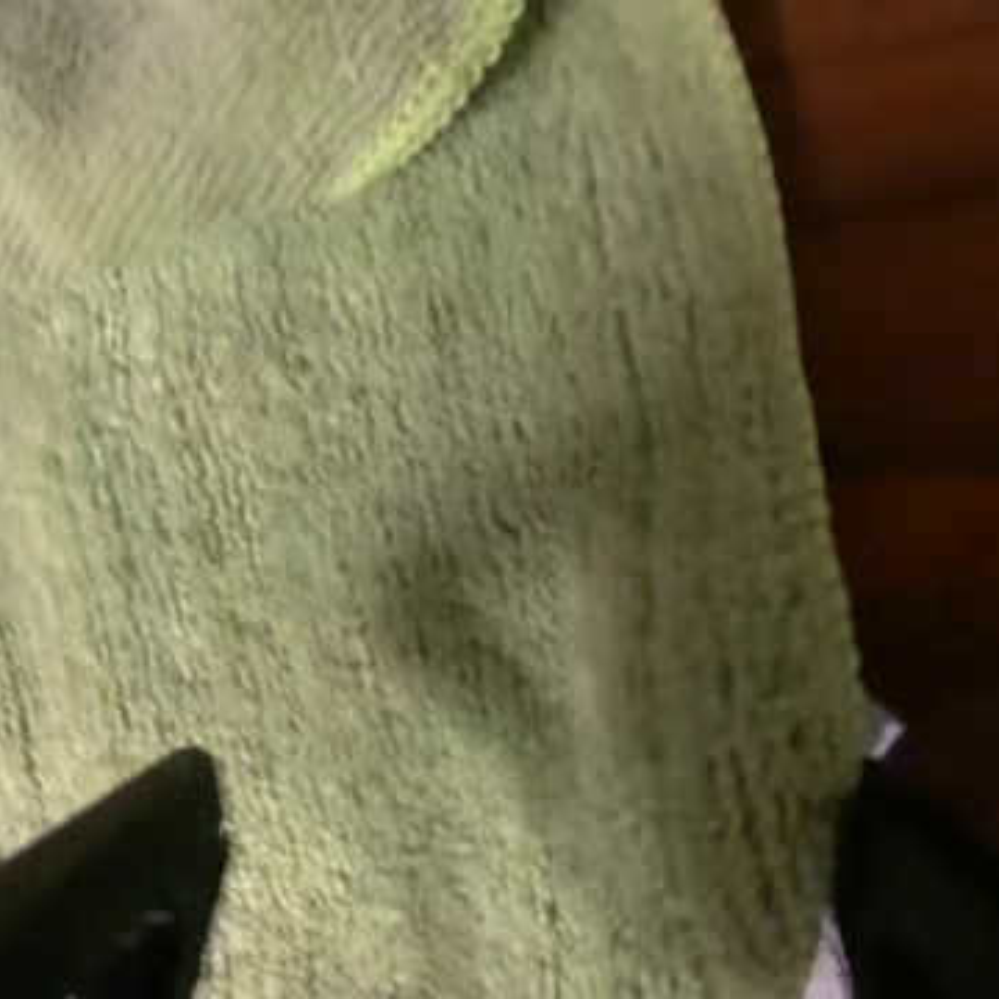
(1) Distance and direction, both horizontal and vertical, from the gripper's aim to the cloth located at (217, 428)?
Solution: 4.0 centimeters to the left, 3.0 centimeters up
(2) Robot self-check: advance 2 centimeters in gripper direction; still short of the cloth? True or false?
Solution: True
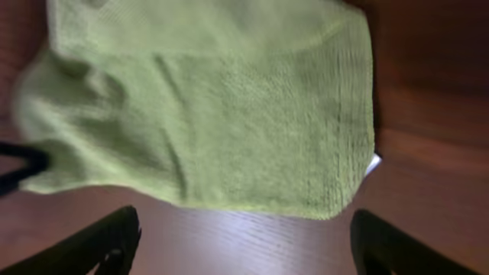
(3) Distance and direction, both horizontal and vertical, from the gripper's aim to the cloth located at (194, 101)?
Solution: 4.0 centimeters to the left, 1.2 centimeters up
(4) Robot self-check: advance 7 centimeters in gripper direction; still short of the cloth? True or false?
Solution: True
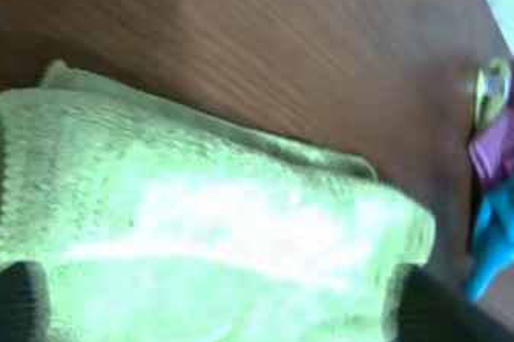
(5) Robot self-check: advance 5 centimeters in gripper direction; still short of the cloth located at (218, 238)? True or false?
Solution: True
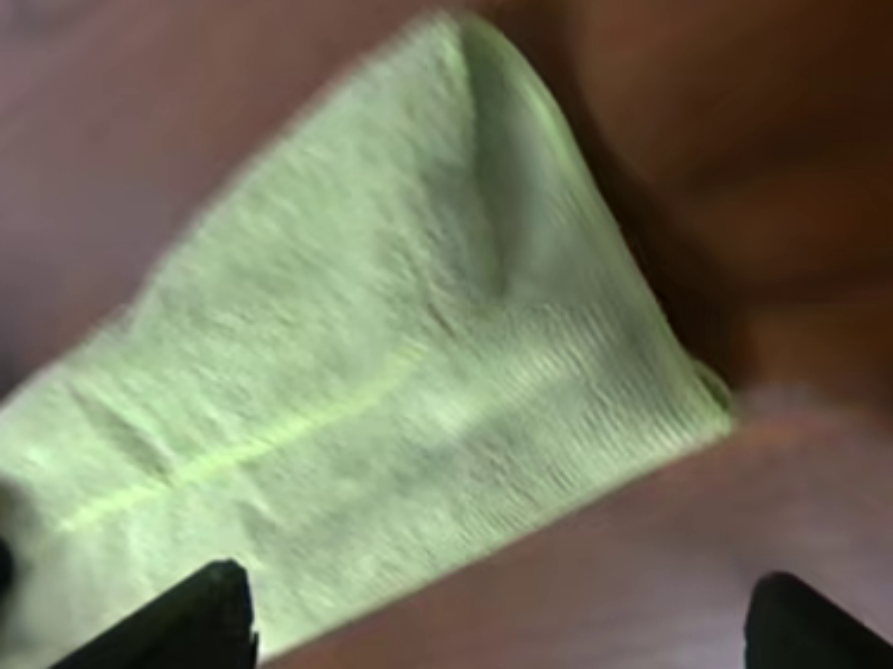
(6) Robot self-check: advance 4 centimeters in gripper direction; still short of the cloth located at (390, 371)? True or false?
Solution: True
